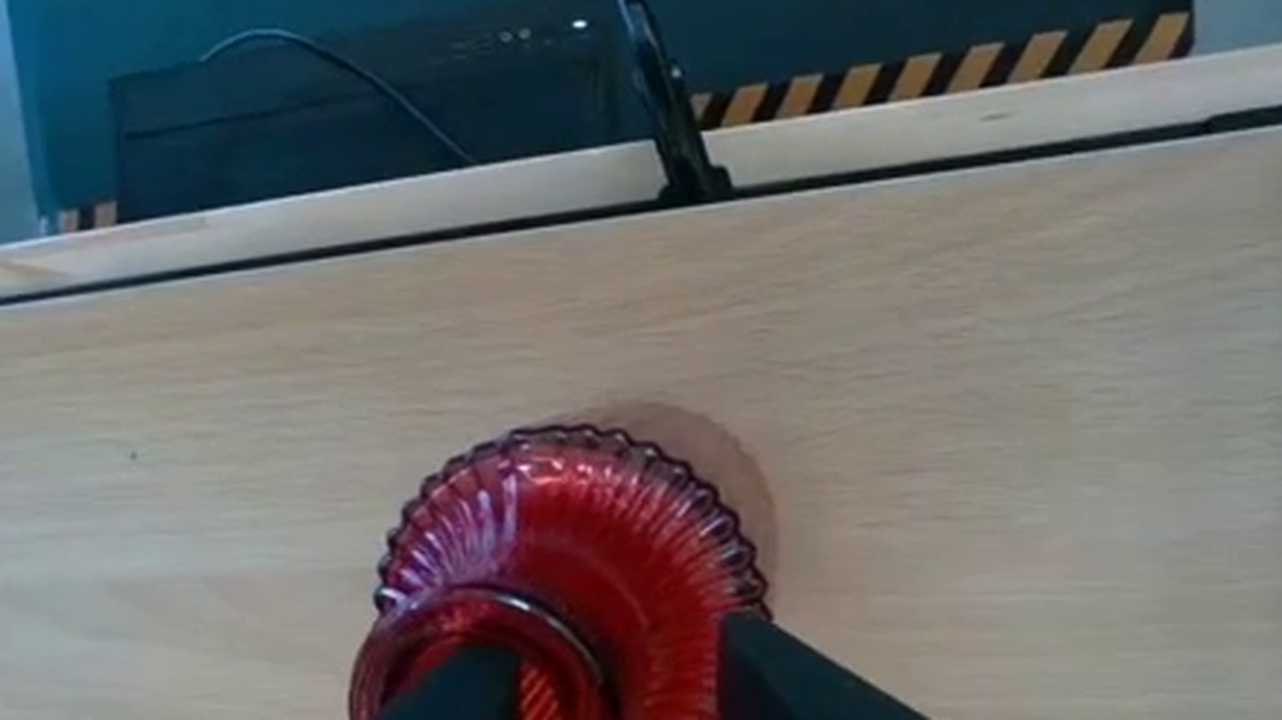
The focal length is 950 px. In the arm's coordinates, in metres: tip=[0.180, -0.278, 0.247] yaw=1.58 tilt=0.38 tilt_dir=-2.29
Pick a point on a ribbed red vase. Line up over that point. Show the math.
Ribbed red vase: at (566, 555)
Spot straight below the gripper: (622, 654)
Offset right in the picture ≈ -0.009 m
Offset up in the picture ≈ 0.010 m
Picture right, in the arm's axes = (cos(yaw), sin(yaw)) = (cos(1.58), sin(1.58)) = (-0.009, 1.000)
Picture up, in the arm's axes = (-sin(yaw), cos(yaw)) = (-1.000, -0.009)
Move = offset right * picture right + offset up * picture up = -0.009 * (-0.009, 1.000) + 0.010 * (-1.000, -0.009) = (-0.010, -0.009) m
New position = tip + move = (0.180, -0.278) + (-0.010, -0.009) = (0.170, -0.287) m
Distance to move = sqrt((-0.010)^2 + (-0.009)^2) = 0.013 m
Lined up before the move (within 0.02 m)? 0.013 < 0.02, so yes
